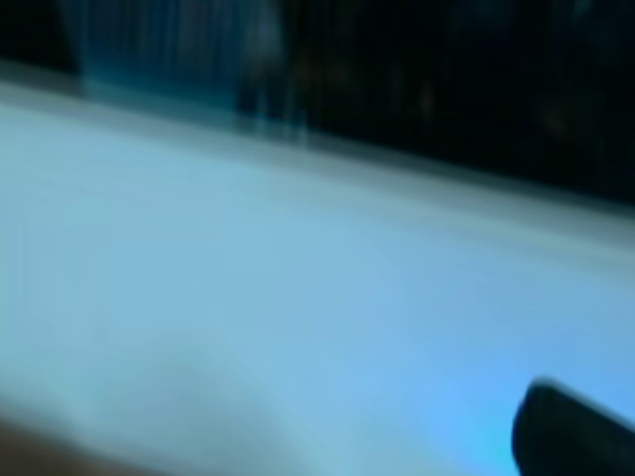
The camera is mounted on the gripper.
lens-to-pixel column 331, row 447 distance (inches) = 22.8
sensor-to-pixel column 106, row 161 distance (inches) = 19.4
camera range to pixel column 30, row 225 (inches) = 20.7
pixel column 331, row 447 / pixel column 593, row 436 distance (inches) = 20.8
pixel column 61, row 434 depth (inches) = 24.9
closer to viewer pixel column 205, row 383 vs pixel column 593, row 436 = pixel column 593, row 436
